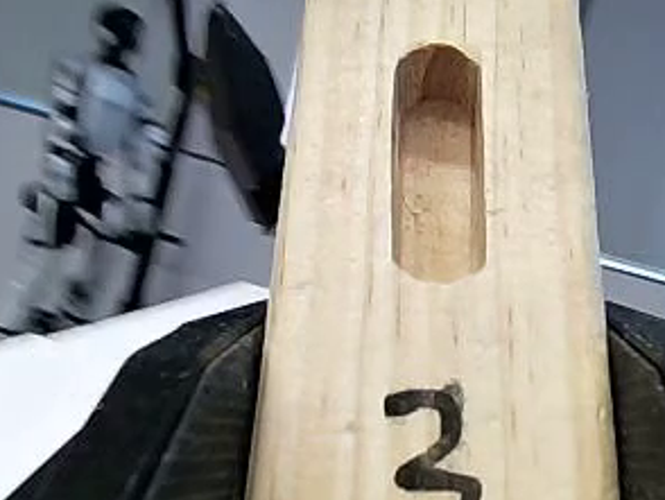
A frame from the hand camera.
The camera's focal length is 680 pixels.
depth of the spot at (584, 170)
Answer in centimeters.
approximately 8.2cm
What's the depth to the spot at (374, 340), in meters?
approximately 0.075m
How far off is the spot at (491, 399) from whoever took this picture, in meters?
approximately 0.071m
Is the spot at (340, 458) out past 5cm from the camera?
yep
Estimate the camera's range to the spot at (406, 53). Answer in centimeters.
approximately 9.0cm
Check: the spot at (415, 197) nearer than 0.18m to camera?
yep
